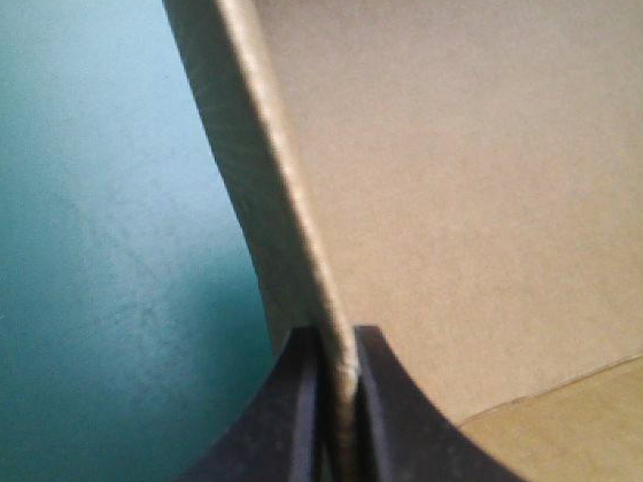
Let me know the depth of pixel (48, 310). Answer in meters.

0.336 meters or so.

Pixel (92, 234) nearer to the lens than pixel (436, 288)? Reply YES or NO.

NO

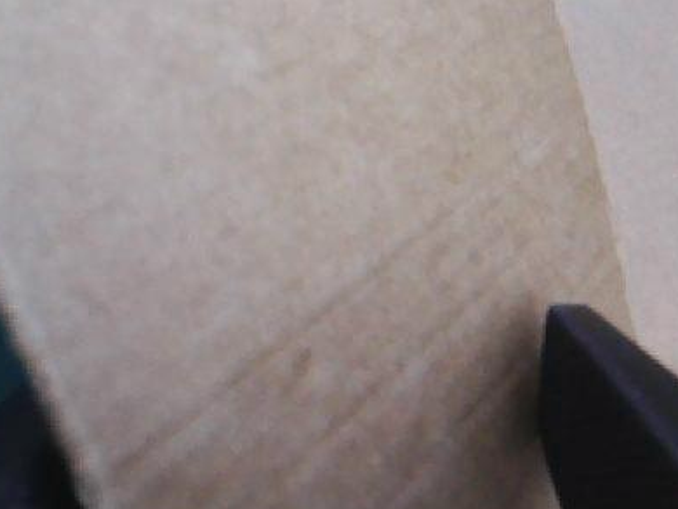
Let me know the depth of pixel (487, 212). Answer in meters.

0.124 meters or so.

